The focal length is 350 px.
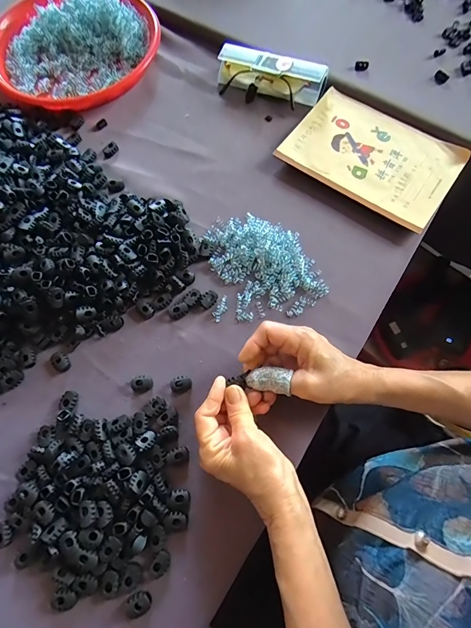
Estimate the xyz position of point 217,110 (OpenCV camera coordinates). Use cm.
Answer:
(-2.6, -29.6, 50.5)

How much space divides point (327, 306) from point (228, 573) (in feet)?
0.928

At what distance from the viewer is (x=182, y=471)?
34.3cm

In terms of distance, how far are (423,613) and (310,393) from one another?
16.6cm

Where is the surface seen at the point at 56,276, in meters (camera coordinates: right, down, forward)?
(-0.196, -0.041, 0.380)

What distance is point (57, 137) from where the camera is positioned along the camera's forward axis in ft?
1.573

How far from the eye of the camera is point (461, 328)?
2.422 feet

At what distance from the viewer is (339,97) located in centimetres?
48.3

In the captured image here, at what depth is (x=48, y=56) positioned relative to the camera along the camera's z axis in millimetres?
533

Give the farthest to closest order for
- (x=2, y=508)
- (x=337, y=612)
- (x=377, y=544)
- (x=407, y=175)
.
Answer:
(x=407, y=175) → (x=2, y=508) → (x=377, y=544) → (x=337, y=612)

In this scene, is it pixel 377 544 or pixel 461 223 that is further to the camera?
pixel 461 223

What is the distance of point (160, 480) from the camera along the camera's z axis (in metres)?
0.332

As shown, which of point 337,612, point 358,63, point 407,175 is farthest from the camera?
point 358,63

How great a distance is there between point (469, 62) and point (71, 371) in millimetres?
674

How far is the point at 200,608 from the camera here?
30.8cm

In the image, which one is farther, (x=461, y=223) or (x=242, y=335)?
(x=461, y=223)

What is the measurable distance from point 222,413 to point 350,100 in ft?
1.483

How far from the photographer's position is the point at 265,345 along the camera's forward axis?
0.330m

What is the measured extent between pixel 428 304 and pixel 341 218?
449 millimetres

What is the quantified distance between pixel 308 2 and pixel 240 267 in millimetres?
471

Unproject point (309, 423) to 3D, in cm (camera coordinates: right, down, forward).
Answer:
(7.3, 10.8, 34.3)

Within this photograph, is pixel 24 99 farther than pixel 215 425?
Yes

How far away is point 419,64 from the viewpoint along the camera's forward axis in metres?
0.509
